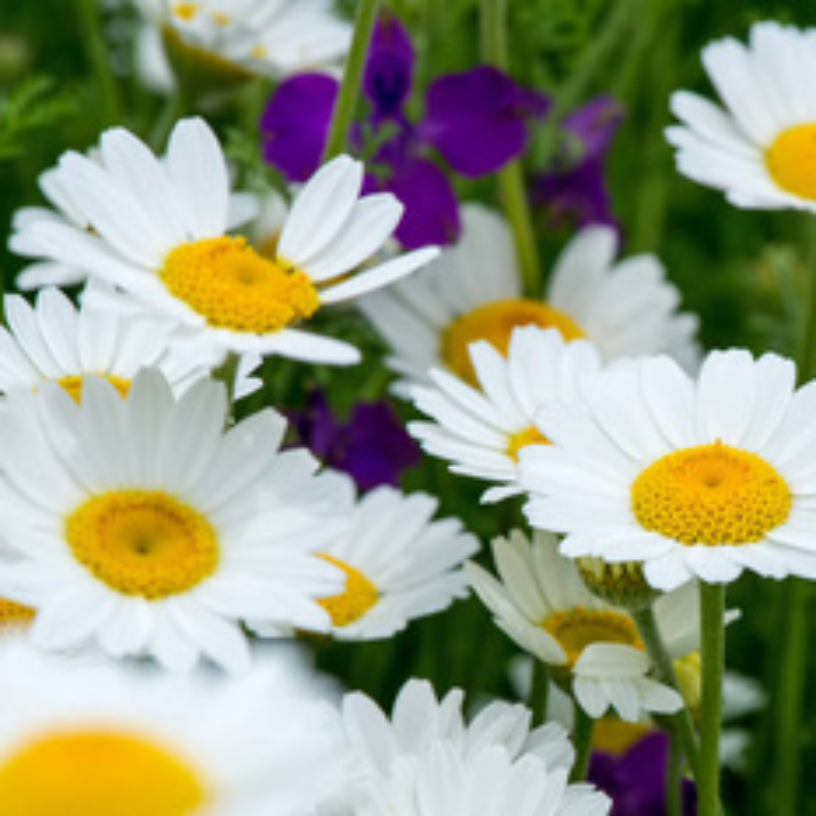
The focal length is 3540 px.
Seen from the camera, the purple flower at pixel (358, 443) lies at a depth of 44 centimeters.
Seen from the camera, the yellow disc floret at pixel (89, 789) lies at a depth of 27 centimeters.
